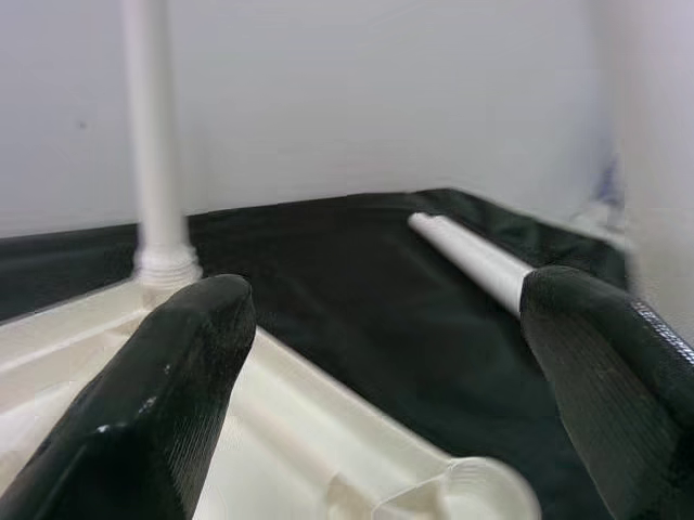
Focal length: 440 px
What's the distance from my viewpoint to the spot at (x=599, y=390) (cm)? No need to be exact. Leave out the unit.
7
how far away is the spot at (x=468, y=204) from the camera in this shot
Measure in cm. No need to be exact. Leave out the unit.
80
The spot at (x=530, y=59) is it farther from camera than the spot at (x=207, y=333)? Write 1 for yes and 0 for no.
1
From the camera's point of view, is the spot at (x=143, y=146) or the spot at (x=595, y=421) farther away?
spot at (x=143, y=146)
camera to the spot at (x=527, y=103) distance pls
Measure in cm. No need to be exact. Leave out the unit.
84
